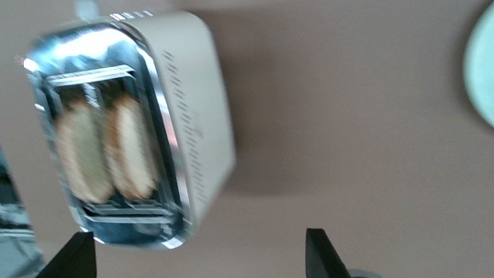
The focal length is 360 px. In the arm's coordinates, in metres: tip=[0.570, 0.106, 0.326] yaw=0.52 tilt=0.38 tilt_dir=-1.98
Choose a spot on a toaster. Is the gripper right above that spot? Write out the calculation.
Toaster: at (131, 104)
Spot straight below the gripper: (294, 75)
Gap right in the picture ≈ -0.132 m
Gap up in the picture ≈ 0.007 m (as if seen from straight overhead; perspective puts the point's pixel below the landing spot)
Picture right, in the arm's axes = (cos(yaw), sin(yaw)) = (cos(0.52), sin(0.52)) = (0.868, 0.497)
Picture up, in the arm's axes = (-sin(yaw), cos(yaw)) = (-0.497, 0.868)
Move = gap right · picture right + gap up · picture up = -0.132 · (0.868, 0.497) + 0.007 · (-0.497, 0.868) = (-0.118, -0.060) m
New position = tip + move = (0.570, 0.106) + (-0.118, -0.060) = (0.452, 0.046) m
Distance to move = √((-0.118)² + (-0.060)²) = 0.132 m
Lined up (within 0.02 m)? 0.132 ≥ 0.02, so no
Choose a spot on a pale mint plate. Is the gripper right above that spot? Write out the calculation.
Pale mint plate: at (490, 53)
Spot straight below the gripper: (294, 75)
Gap right in the picture ≈ 0.215 m
Gap up in the picture ≈ 0.037 m
Picture right, in the arm's axes = (cos(yaw), sin(yaw)) = (cos(0.52), sin(0.52)) = (0.868, 0.497)
Picture up, in the arm's axes = (-sin(yaw), cos(yaw)) = (-0.497, 0.868)
Move = gap right · picture right + gap up · picture up = 0.215 · (0.868, 0.497) + 0.037 · (-0.497, 0.868) = (0.168, 0.139) m
New position = tip + move = (0.570, 0.106) + (0.168, 0.139) = (0.738, 0.245) m
Distance to move = √(0.168² + 0.139²) = 0.218 m
Lined up (within 0.02 m)? 0.218 ≥ 0.02, so no
